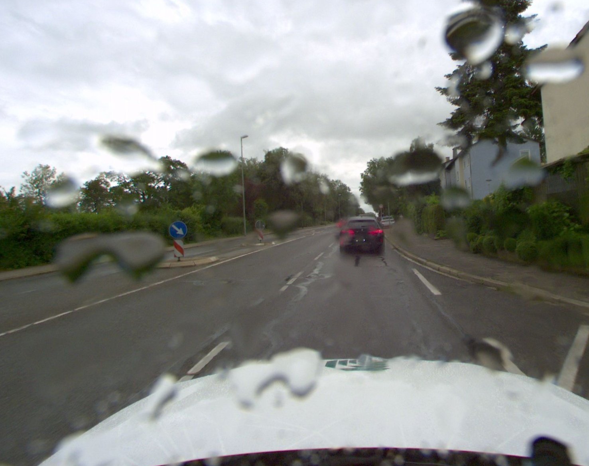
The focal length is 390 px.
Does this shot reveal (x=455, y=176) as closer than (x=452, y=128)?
No

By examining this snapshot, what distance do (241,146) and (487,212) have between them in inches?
1240

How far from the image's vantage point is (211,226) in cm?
3758

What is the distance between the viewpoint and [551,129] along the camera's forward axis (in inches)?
557

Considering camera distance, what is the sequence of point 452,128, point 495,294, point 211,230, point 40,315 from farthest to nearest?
point 211,230 > point 452,128 > point 40,315 > point 495,294

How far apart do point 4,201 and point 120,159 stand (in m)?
67.2

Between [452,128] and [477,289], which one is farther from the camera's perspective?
[452,128]

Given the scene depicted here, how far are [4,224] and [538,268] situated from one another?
1877cm

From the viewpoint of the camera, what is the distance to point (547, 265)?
8841 millimetres

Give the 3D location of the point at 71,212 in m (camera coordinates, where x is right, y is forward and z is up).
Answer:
(-11.83, 23.06, 1.19)

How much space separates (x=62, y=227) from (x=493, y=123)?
22912mm

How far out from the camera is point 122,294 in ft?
28.6

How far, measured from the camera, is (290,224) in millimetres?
69654

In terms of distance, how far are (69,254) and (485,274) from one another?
18.3 metres

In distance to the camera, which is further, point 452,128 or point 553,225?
point 452,128

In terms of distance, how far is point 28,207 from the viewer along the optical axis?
57.4 feet

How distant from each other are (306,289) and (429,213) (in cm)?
1617

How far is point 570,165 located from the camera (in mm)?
8881

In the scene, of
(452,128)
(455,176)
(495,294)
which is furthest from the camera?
(455,176)

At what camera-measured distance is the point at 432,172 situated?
52.0 m

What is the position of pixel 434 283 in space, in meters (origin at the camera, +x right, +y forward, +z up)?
(3.06, 8.04, -1.07)

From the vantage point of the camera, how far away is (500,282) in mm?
7389

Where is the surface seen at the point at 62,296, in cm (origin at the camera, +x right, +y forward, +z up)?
(-486, 927, -132)
